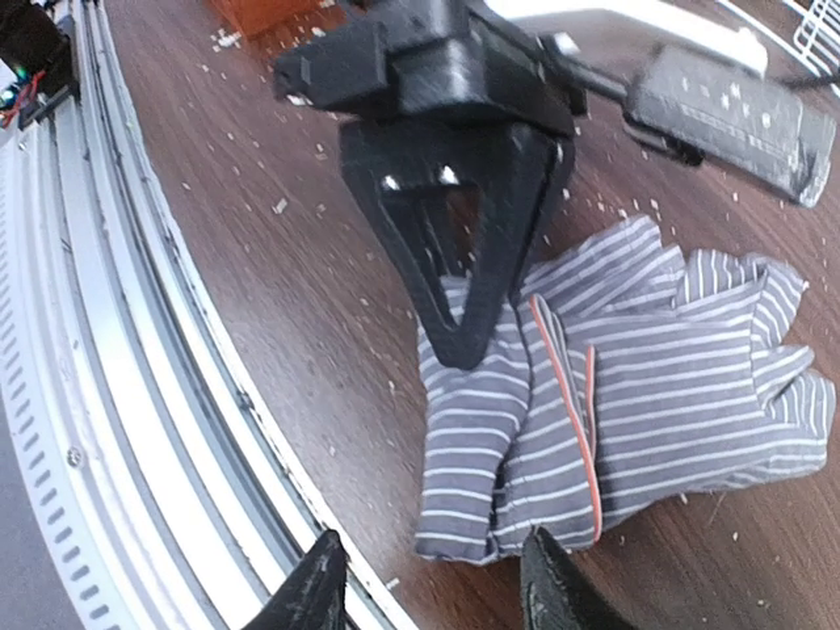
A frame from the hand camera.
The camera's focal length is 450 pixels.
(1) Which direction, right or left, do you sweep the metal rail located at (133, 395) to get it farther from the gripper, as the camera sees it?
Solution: Left
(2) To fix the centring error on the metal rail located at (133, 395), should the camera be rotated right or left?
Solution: Left
